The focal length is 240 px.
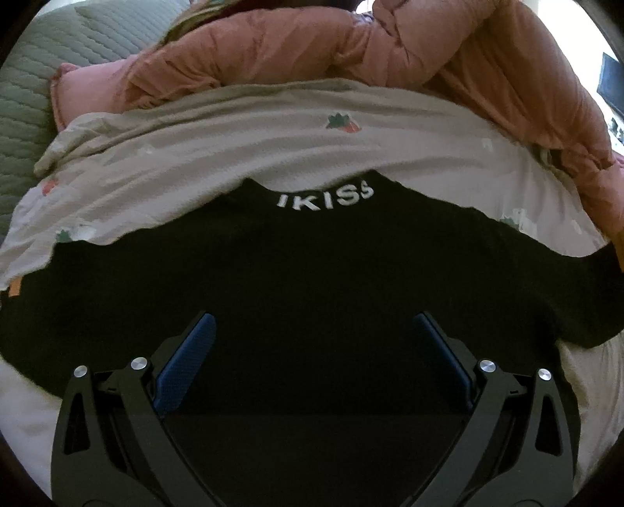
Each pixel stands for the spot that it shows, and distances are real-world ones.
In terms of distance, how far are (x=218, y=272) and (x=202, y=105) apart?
1.138 feet

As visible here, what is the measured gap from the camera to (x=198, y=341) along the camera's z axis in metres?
0.094

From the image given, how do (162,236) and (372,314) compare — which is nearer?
(372,314)

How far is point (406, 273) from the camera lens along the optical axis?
0.173 meters

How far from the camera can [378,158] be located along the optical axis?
10.55 inches

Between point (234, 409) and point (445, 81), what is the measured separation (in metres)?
0.641

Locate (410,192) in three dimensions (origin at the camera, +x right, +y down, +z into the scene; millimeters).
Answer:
(104, -59, 231)

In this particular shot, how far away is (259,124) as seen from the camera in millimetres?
312

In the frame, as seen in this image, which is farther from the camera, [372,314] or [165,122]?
[165,122]

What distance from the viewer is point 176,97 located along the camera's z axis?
12.89 inches

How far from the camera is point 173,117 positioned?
33.5 cm

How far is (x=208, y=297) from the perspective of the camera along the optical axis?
0.510 ft

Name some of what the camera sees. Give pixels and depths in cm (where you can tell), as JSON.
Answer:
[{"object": "green quilt", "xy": [35, 78]}, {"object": "black sweater", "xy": [312, 273], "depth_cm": 17.0}, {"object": "pale printed blanket", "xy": [234, 148], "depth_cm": 27.1}, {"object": "pink puffy jacket", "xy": [351, 51], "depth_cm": 32.5}]

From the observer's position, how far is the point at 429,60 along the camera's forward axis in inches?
12.01

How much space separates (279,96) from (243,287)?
0.350 meters

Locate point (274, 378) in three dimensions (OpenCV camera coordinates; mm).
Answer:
(-22, 75, 125)

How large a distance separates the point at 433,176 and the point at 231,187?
23.6cm

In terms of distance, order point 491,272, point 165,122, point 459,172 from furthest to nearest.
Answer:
point 165,122
point 459,172
point 491,272
